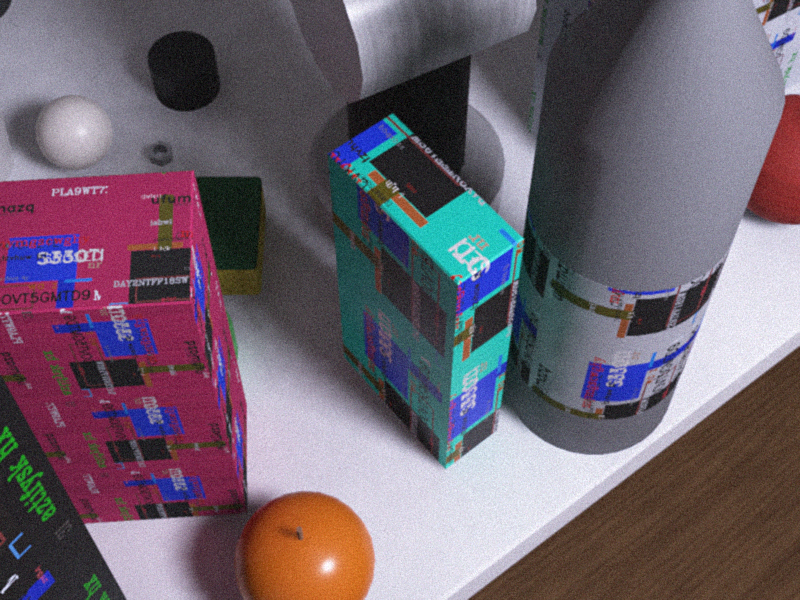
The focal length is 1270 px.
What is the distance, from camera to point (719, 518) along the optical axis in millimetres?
1544

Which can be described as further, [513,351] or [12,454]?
[513,351]

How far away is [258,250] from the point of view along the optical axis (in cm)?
68.2

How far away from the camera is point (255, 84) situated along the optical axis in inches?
30.55

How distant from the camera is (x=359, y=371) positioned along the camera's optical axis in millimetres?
665

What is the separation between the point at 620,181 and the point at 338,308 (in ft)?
0.86

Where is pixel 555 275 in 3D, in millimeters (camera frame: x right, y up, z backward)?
(65, 10, -530)

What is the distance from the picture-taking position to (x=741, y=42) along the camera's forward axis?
429 mm

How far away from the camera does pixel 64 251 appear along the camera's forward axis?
47.1 cm

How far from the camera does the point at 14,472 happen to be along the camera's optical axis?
37.8 centimetres

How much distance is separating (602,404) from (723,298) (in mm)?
136

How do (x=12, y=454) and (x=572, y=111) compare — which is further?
(x=572, y=111)

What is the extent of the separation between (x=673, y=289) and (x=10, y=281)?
0.26m

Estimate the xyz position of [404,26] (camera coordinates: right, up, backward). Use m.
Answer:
(0.002, 0.120, -0.555)

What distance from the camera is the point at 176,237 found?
1.557 ft

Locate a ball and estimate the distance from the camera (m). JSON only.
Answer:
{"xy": [74, 132], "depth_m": 0.708}

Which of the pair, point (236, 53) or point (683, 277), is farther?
point (236, 53)

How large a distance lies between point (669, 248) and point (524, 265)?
0.294 ft

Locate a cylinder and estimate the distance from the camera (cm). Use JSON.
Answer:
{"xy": [184, 71], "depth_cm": 74.5}
